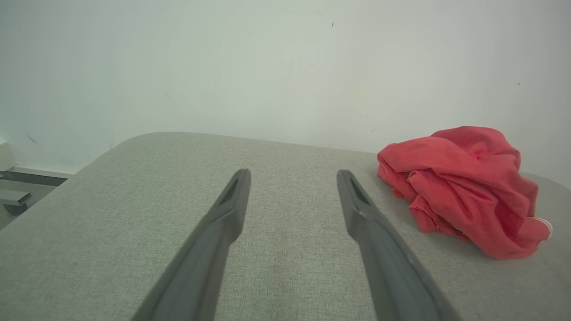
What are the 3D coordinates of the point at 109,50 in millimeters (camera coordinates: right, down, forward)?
(-455, -305, 530)

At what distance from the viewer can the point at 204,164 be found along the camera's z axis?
1.159 feet

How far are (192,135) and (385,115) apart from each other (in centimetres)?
52.6

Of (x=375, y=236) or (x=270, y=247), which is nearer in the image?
(x=375, y=236)

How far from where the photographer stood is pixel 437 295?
0.05 meters

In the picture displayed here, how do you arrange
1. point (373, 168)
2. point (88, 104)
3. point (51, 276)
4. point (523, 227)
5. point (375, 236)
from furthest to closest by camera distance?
point (88, 104) > point (373, 168) > point (523, 227) > point (51, 276) > point (375, 236)

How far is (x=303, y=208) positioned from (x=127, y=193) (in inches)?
9.22

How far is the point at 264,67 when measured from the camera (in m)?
0.56

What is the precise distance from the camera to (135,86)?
0.57 meters

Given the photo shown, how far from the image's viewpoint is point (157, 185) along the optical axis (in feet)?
0.97

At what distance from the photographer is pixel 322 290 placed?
0.654 ft

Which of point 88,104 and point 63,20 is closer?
point 63,20

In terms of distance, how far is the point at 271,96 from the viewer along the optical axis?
596 mm

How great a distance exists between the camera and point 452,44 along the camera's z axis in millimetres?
542

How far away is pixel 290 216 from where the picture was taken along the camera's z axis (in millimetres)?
269

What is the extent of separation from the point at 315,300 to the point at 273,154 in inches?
10.48

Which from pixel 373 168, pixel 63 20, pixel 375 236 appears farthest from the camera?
pixel 63 20

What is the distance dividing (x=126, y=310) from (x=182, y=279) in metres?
0.17

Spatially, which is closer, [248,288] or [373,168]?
[248,288]

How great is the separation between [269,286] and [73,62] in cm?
75.7

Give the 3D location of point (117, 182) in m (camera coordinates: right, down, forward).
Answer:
(-0.239, 0.019, 0.297)

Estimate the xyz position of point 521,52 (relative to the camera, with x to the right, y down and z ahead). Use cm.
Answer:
(64.5, -32.1, 55.0)

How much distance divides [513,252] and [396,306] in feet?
0.98
